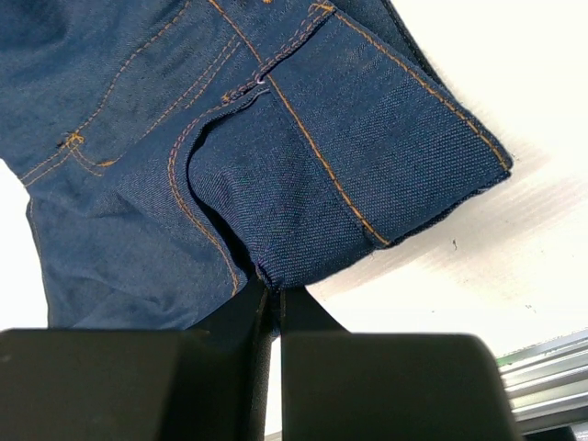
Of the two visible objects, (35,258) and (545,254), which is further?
(35,258)

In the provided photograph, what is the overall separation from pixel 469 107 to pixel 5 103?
1.103 ft

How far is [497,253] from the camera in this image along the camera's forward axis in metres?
0.208

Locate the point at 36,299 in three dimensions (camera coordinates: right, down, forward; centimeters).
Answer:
(-28.2, 8.1, 38.8)

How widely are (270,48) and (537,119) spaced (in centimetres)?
14.0

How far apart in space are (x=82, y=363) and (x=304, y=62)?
0.557 ft

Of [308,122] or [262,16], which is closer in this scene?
[308,122]

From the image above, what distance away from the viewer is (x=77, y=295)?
347mm

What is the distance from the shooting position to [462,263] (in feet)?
0.714

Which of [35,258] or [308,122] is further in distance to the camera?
[35,258]

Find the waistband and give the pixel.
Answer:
[274,299]

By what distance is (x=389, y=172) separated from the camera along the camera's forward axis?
0.442 feet

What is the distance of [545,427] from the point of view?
236 mm

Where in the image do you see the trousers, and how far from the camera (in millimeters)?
(303, 156), 152 millimeters

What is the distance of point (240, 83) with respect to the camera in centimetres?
19.7

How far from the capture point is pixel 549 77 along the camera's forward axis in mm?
169

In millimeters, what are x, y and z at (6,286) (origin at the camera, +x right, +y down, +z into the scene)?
(-325, 68, 401)

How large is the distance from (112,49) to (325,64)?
161 mm

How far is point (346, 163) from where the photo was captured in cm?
14.3
